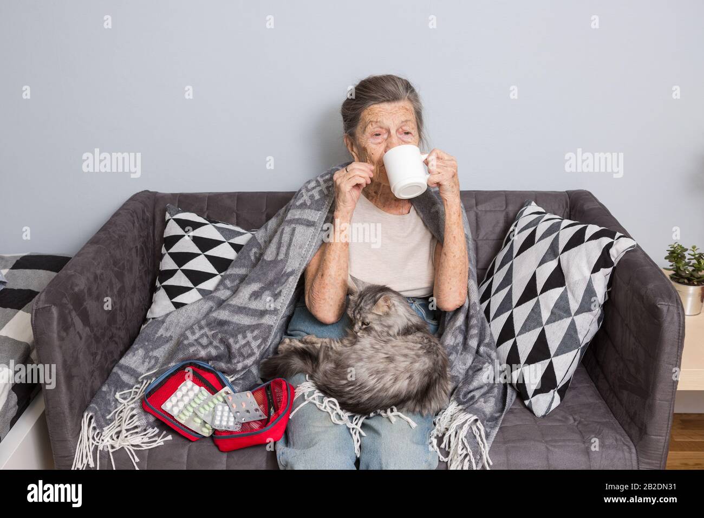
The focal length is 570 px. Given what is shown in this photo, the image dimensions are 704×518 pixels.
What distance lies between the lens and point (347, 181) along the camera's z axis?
172 centimetres

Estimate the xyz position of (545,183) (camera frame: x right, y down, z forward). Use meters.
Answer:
(0.79, -0.31, 2.34)

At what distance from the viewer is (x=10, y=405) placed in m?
1.62

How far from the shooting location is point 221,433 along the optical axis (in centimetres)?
154

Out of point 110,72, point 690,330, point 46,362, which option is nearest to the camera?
point 46,362

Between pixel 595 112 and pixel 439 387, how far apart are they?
1341 mm

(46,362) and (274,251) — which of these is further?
(274,251)

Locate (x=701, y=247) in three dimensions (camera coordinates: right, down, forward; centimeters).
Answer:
(146, -5, 241)

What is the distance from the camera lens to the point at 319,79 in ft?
7.29

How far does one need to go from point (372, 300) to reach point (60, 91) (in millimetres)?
1547

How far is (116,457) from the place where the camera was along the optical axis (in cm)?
156

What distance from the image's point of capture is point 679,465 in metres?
2.01

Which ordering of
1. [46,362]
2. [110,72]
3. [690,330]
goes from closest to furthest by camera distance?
[46,362], [690,330], [110,72]

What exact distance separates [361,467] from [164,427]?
570mm

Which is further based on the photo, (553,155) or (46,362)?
(553,155)

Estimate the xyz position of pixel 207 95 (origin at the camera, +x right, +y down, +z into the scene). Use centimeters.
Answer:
(-57, -64, 225)

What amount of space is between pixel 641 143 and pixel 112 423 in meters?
2.15

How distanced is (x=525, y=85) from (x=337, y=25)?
75 centimetres

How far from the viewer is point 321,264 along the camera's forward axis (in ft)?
5.96

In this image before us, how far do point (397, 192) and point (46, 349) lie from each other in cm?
101

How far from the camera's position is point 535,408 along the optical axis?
1646 mm

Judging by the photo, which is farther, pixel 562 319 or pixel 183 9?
pixel 183 9

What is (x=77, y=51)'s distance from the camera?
2221mm
